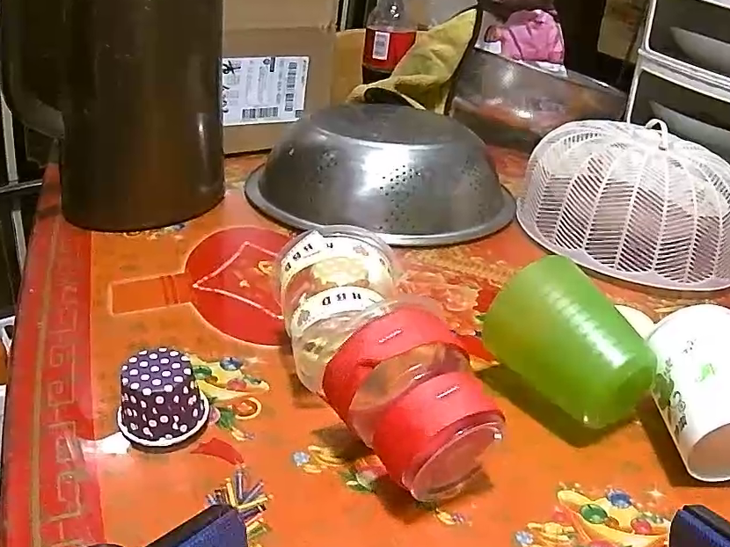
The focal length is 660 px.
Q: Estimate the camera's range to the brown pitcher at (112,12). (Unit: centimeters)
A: about 39.8 cm
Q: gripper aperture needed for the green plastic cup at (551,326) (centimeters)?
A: about 6.4 cm
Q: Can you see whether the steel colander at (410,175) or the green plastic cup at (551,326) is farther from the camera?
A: the steel colander
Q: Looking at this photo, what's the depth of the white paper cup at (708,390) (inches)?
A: about 12.7 in
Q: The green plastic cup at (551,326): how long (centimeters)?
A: about 9.5 cm
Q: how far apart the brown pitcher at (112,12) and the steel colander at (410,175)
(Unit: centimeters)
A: about 28.3 cm
